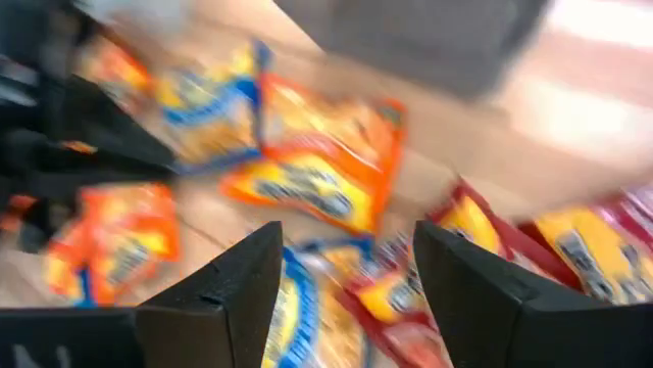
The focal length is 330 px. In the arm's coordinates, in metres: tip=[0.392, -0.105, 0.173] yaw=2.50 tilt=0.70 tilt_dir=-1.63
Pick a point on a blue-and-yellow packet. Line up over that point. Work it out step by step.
Blue-and-yellow packet: at (207, 95)
Spot straight below the gripper: (431, 247)
Error right in the image ≈ -0.191 m
Error up in the image ≈ 0.146 m
Image right, in the arm's axes = (cos(yaw), sin(yaw)) = (cos(2.50), sin(2.50)) = (-0.801, 0.598)
Image up, in the arm's axes = (-sin(yaw), cos(yaw)) = (-0.598, -0.801)
Move = error right × image right + error up × image up = -0.191 × (-0.801, 0.598) + 0.146 × (-0.598, -0.801) = (0.066, -0.231) m
Target = tip + move = (0.392, -0.105) + (0.066, -0.231) = (0.458, -0.336) m
Length of the move = √(0.066² + (-0.231)²) = 0.240 m
Lined up already (within 0.02 m)? 0.240 ≥ 0.02, so no
